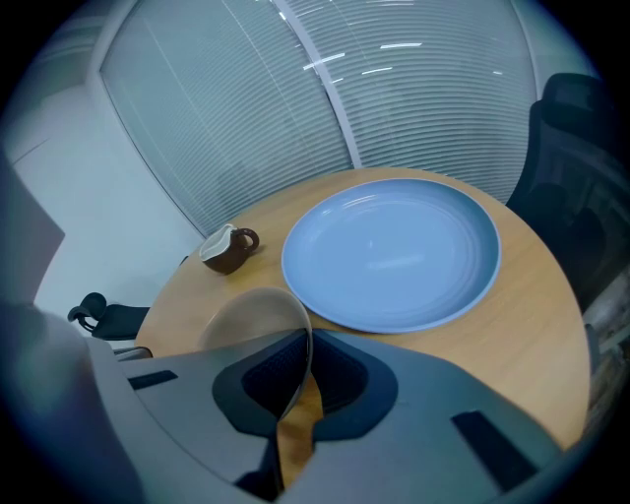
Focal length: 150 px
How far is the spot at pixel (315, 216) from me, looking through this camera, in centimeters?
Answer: Approximately 24.1 cm.
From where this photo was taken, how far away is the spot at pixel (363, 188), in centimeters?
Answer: The camera is 24.0 cm from the spot at pixel (363, 188).
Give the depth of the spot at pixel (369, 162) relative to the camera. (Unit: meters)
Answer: Around 0.538 m.
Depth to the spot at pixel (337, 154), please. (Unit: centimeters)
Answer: It's about 53.8 cm away.
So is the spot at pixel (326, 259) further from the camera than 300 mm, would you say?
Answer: No
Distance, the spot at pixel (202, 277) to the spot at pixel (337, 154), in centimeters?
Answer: Approximately 64.0 cm.
